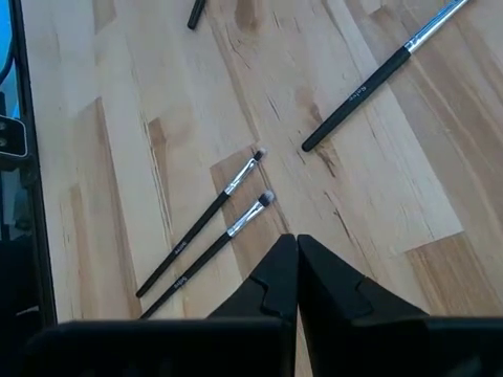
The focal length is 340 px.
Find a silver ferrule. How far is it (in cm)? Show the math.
Pixel: (256, 209)
Opposite edges: (230, 235), (261, 204)
Size in the image = √((261 − 230)² + (235 − 204)²) = 44 px
Physical size ≈ 3.0 cm
Distance = focal length × physical size / size in the image = 340 × 3.0 / 44 = 23.2 cm
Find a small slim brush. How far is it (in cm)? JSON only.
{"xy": [254, 161], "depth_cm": 23.1}
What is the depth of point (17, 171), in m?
0.34
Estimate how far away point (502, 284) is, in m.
0.16
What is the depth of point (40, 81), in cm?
35.8
